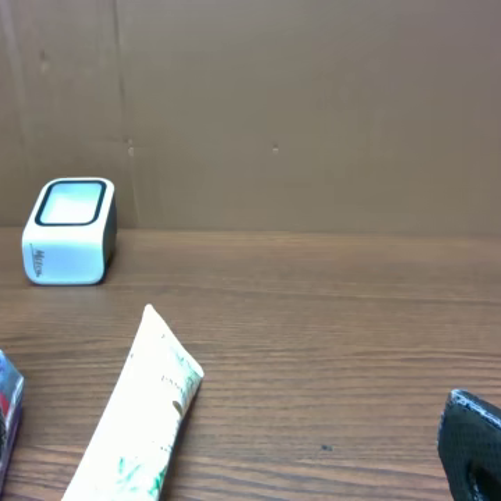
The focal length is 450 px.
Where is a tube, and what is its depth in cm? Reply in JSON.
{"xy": [121, 471], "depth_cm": 24.2}
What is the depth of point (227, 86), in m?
0.562
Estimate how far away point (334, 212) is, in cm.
62.1
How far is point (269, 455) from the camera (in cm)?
29.8
